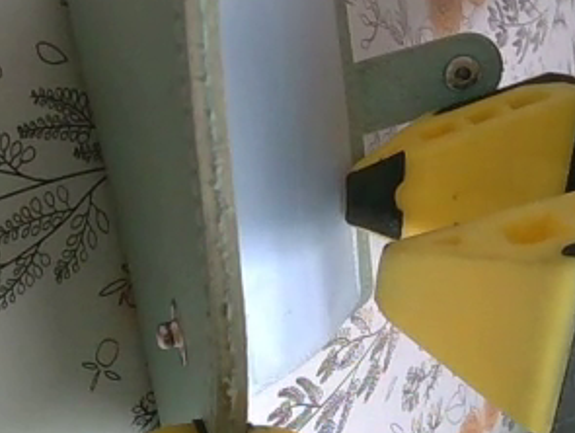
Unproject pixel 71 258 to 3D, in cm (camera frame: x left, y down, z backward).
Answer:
(4.0, 0.8, -13.6)

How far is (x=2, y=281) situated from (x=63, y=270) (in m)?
0.013

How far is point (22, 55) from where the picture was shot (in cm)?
12.2

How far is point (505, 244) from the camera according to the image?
0.139m

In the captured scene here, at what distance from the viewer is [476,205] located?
199 mm

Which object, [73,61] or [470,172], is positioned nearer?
[73,61]

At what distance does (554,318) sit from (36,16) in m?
0.100

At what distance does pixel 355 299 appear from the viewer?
8.17 inches

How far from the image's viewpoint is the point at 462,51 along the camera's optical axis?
0.668ft

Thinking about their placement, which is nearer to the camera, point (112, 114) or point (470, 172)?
point (112, 114)

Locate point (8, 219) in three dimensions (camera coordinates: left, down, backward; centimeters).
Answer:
(4.7, 0.1, -12.3)

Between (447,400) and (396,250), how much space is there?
0.193 metres

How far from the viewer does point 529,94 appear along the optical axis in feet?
0.667

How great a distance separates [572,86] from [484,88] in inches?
0.89

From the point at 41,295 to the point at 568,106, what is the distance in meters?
0.134

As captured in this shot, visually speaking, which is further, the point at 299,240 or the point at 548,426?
the point at 299,240

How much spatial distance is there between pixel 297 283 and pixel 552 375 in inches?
2.20

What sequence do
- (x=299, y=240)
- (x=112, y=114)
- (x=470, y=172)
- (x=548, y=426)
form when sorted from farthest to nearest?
(x=470, y=172) → (x=299, y=240) → (x=548, y=426) → (x=112, y=114)

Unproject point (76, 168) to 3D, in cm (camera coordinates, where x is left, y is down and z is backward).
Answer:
(3.8, -0.9, -13.5)

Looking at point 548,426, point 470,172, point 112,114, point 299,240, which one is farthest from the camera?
point 470,172

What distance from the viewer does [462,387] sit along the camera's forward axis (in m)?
0.342

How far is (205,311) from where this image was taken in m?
0.078

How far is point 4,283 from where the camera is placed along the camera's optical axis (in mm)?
123
